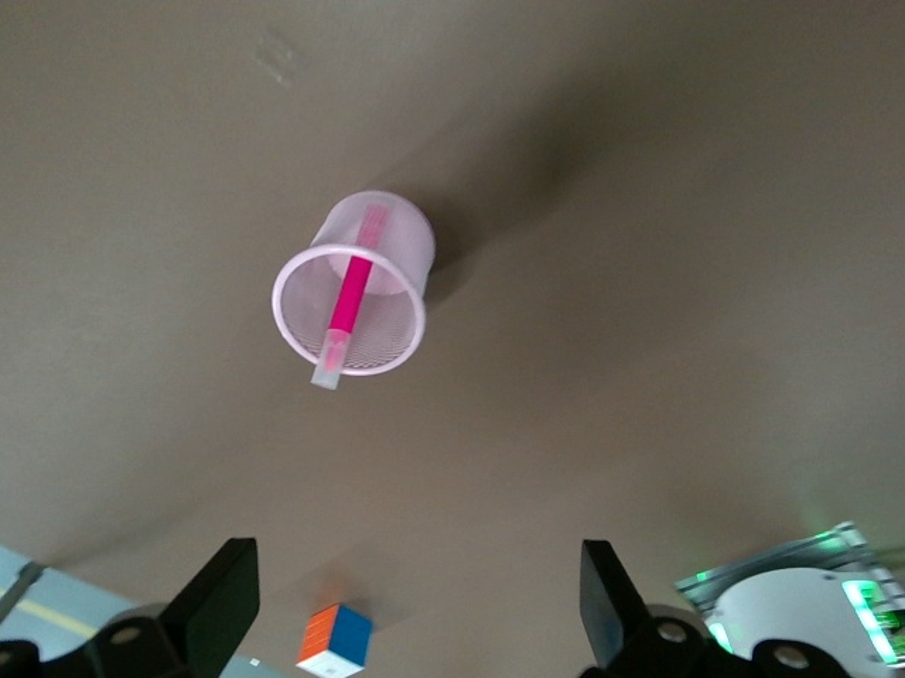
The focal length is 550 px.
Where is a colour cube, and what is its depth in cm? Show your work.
Pixel: (335, 640)
Edge pixels: (305, 635), (368, 649)
Size in pixels = √((368 - 305)² + (649 - 635)²) = 65 px
True size ≈ 8.2 cm
Distance = focal length × true size / size in pixels = 550 × 8.2 / 65 = 69.4 cm
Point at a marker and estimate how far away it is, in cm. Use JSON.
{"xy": [352, 288], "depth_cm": 34.0}
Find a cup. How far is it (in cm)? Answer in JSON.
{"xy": [407, 232], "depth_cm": 34.0}
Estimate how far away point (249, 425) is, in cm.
51.0
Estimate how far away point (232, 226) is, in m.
0.39
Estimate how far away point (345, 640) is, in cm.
66.3
